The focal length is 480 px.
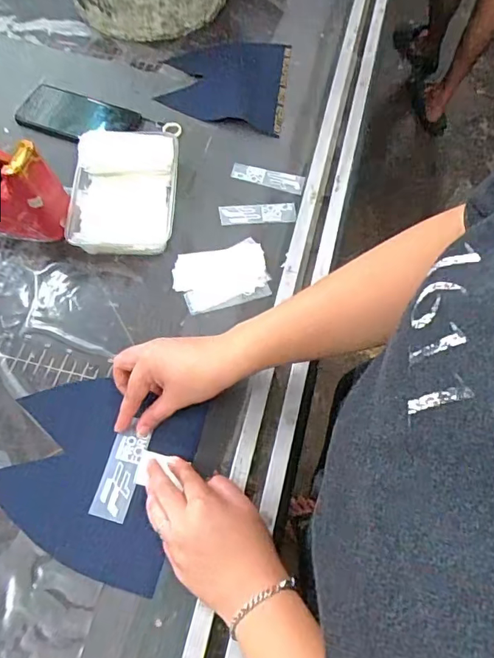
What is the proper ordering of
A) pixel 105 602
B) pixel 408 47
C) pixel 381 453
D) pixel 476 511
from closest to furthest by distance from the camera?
pixel 476 511, pixel 381 453, pixel 105 602, pixel 408 47

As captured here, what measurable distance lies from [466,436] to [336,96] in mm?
637

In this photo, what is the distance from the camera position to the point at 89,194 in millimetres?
577

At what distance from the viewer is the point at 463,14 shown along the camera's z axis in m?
1.94

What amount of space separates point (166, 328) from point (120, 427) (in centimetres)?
12.1

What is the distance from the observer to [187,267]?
0.56m

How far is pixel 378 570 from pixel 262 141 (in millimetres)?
589

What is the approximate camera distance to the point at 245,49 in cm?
72.3

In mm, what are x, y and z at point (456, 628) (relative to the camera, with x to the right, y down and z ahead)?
(64, 92, 146)

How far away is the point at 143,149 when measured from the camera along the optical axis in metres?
0.59

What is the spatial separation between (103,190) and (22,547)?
1.308 feet

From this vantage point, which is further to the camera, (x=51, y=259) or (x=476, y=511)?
(x=51, y=259)

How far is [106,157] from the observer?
584mm

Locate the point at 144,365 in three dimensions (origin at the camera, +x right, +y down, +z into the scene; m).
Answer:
(-0.095, 0.034, 0.442)

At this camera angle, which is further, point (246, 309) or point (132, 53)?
point (132, 53)

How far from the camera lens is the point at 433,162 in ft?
5.76

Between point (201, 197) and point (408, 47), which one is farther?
point (408, 47)

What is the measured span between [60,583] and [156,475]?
4.82 inches

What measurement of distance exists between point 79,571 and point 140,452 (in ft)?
0.37

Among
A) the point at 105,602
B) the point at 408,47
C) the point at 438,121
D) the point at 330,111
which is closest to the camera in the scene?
the point at 105,602

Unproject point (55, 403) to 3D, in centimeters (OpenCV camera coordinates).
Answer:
(-19.7, 7.7, 49.1)

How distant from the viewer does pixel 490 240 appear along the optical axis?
20.8 centimetres

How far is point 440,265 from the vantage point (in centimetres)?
22.0
